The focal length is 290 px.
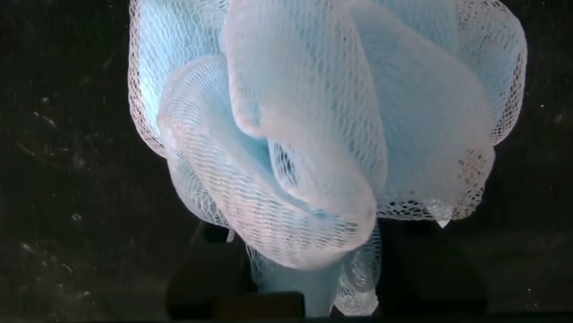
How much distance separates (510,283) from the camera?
0.22 m

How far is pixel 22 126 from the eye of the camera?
0.473 ft

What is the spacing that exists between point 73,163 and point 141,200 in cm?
4.0

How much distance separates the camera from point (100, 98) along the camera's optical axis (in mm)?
140

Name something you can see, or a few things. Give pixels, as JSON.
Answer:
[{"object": "pouf", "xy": [312, 135]}]

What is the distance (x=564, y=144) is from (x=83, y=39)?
253 mm

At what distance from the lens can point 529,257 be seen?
204mm

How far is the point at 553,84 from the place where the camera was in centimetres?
14.4

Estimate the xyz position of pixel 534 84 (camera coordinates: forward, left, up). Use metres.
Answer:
(0.144, -0.127, 0.038)

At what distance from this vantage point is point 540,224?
0.19 m

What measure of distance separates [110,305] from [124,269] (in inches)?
1.69

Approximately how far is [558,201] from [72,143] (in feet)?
0.94

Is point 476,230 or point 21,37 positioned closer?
point 21,37

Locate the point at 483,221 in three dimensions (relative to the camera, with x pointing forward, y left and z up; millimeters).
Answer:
(185, -130, -39)

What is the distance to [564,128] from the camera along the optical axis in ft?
0.51

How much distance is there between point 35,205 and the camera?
165mm

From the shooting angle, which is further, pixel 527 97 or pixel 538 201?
pixel 538 201

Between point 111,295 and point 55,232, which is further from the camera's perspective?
point 111,295
